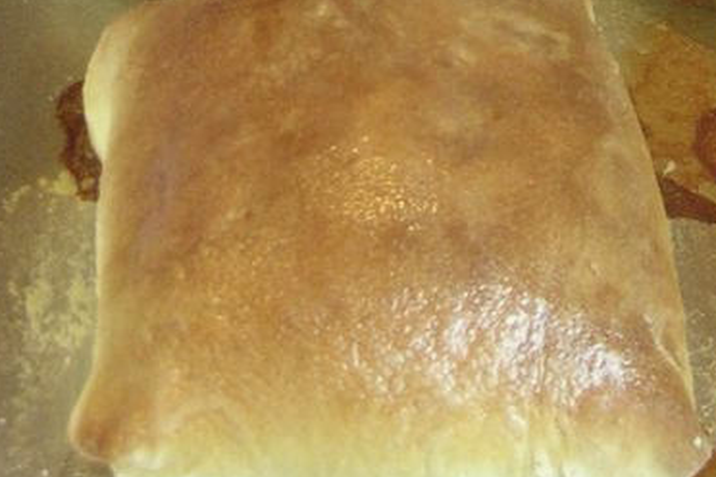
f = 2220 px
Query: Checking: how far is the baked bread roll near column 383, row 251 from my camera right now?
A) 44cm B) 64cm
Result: A
